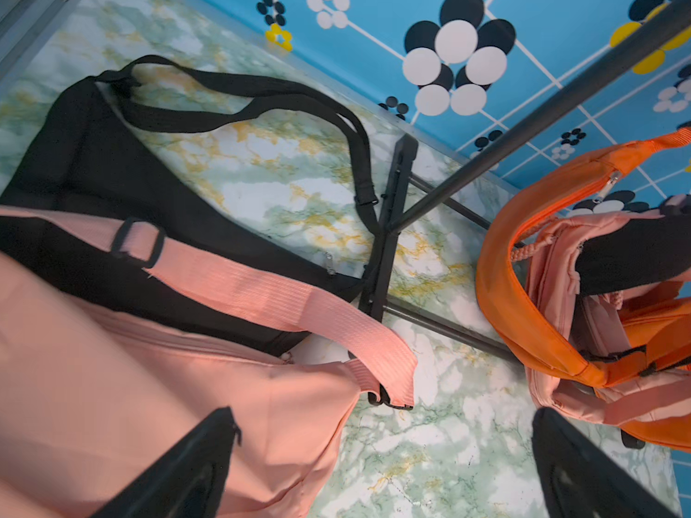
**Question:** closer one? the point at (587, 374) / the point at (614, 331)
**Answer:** The point at (587, 374)

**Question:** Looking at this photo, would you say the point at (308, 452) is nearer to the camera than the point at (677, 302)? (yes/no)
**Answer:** Yes

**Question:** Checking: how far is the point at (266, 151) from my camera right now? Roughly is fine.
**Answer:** 39 cm

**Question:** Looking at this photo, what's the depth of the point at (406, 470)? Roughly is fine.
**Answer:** 36 cm

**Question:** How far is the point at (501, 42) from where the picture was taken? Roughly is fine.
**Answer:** 38 cm

